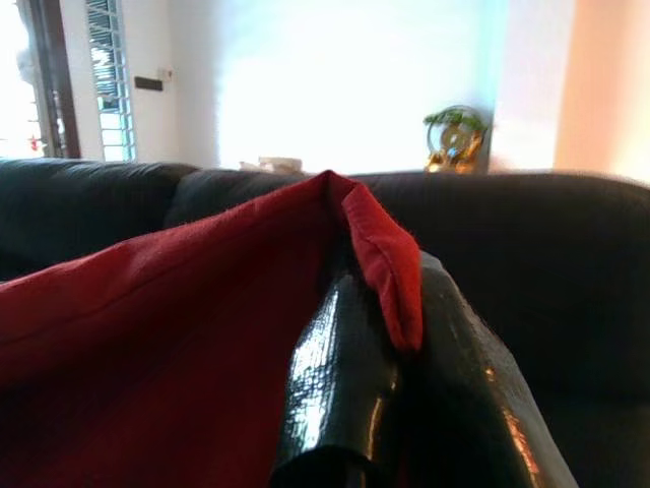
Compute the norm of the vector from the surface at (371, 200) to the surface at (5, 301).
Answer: 0.079 meters
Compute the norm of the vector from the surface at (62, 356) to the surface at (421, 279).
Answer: 0.076 meters
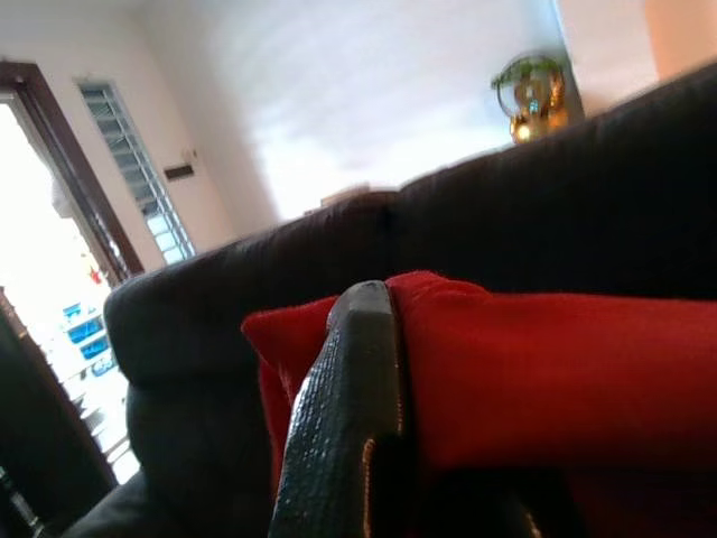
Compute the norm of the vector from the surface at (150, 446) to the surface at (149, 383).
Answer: 0.113 meters
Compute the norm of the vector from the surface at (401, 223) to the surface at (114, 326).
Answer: 0.634 meters
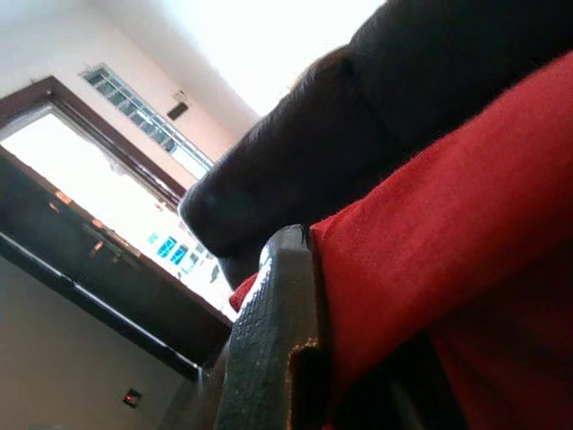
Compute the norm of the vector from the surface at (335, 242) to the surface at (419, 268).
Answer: 0.019 meters
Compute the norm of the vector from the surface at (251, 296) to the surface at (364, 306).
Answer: 0.019 meters
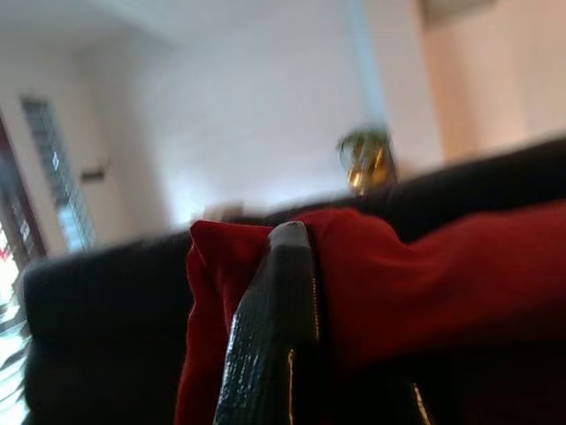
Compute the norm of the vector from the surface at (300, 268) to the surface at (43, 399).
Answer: 1.029 meters
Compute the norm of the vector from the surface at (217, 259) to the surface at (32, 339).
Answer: 1.027 meters
